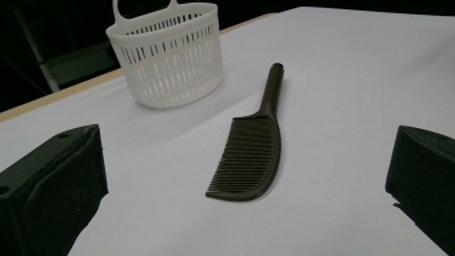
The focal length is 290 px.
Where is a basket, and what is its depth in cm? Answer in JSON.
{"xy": [166, 42], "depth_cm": 29.6}
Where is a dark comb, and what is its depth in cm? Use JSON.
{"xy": [246, 171], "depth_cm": 22.9}
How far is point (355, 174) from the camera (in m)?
0.220
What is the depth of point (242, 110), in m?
0.322
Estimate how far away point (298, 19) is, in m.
0.628
